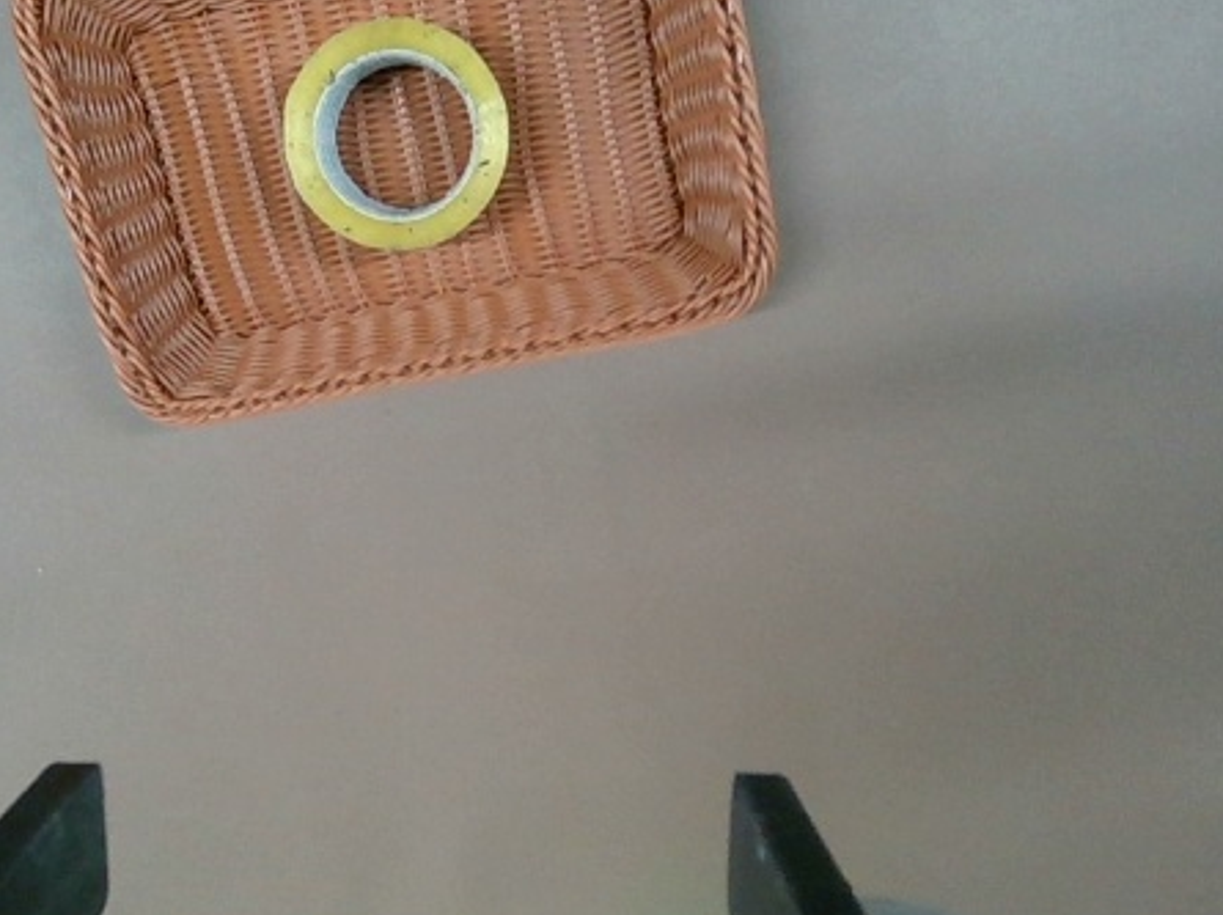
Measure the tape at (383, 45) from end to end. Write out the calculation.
True size ≈ 11.1 cm
Edges: (395, 17), (395, 248)
Size in the image = 248 − 17 = 231 px
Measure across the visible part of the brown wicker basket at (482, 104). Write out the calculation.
True size ≈ 34.4 cm
Edges: (63, 202), (746, 44)
Size in the image = √((746 − 63)² + (202 − 44)²) = 701 px
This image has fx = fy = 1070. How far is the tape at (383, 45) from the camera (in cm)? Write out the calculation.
Depth = focal length × true size / size in the image = 1070 × 11.1 / 231 = 51.4 cm
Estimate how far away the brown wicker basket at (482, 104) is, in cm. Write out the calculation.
Depth = focal length × true size / size in the image = 1070 × 34.4 / 701 = 52.5 cm
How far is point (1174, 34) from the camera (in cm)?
55.5
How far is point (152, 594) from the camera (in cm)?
64.8
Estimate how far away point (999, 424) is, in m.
0.607
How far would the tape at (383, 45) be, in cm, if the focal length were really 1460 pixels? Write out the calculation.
Depth = focal length × true size / size in the image = 1460 × 11.1 / 231 = 70.2 cm
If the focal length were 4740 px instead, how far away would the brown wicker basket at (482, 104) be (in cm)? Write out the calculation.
Depth = focal length × true size / size in the image = 4740 × 34.4 / 701 = 232.6 cm
